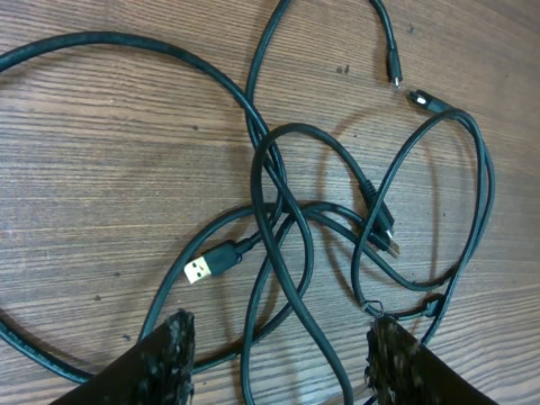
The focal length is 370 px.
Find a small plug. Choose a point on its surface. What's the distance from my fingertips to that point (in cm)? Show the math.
Where the fingertips would meet: at (285, 332), depth: about 9.5 cm
Small plug: at (222, 258), depth: about 20.9 cm
Forward = object depth - fingertip depth = 20.9 - 9.5 = 11.4 cm
Right of the fingertips: about -3.7 cm
Down from the fingertips: about -0.2 cm
Straight-line distance = sqrt(forward^2 + right^2 + down^2) = sqrt(11.4^2 + (-3.7)^2 + (-0.2)^2) = 12.0 cm
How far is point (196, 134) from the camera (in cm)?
20.8
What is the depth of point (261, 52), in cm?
22.2
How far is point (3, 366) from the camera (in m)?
0.17
